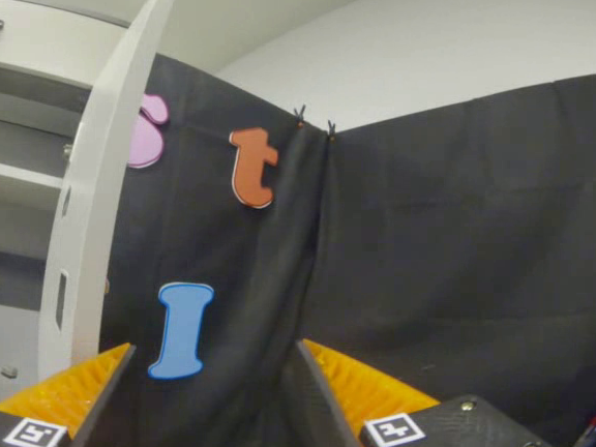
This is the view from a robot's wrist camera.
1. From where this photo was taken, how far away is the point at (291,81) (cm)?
Approximately 159 centimeters.
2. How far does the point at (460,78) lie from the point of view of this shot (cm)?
It's about 102 centimeters away.
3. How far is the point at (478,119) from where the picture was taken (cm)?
It's roughly 88 centimeters from the lens.
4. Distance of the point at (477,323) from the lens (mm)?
697 millimeters from the camera.
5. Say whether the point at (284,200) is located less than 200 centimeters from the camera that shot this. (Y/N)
Y
